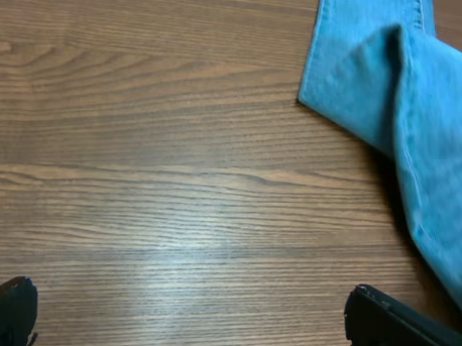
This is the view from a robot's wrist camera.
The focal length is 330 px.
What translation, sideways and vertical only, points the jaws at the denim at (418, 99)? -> right 210 mm, up 7 mm
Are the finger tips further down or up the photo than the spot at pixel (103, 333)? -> up
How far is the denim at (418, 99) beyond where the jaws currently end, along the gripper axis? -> 236 mm
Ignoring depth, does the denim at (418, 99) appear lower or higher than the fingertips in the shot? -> higher
